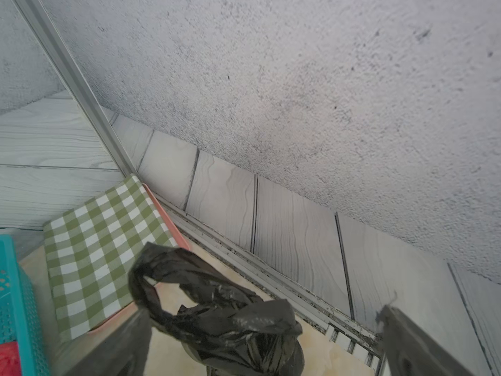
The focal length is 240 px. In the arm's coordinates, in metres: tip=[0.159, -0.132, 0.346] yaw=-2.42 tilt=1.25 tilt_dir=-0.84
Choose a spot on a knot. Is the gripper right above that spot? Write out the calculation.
Knot: at (224, 319)
Going straight down, the gripper lands at: (273, 338)
Offset right in the picture ≈ -0.026 m
Offset up in the picture ≈ 0.007 m
Picture right, in the arm's axes = (cos(yaw), sin(yaw)) = (cos(-2.42), sin(-2.42)) = (-0.751, -0.661)
Picture up, in the arm's axes = (-sin(yaw), cos(yaw)) = (0.661, -0.751)
Move = offset right × picture right + offset up × picture up = -0.026 × (-0.751, -0.661) + 0.007 × (0.661, -0.751) = (0.024, 0.012) m
Target = tip + move = (0.159, -0.132) + (0.024, 0.012) = (0.183, -0.120) m
Distance to move = √(0.024² + 0.012²) = 0.027 m
Lined up (within 0.02 m)? 0.027 ≥ 0.02, so no
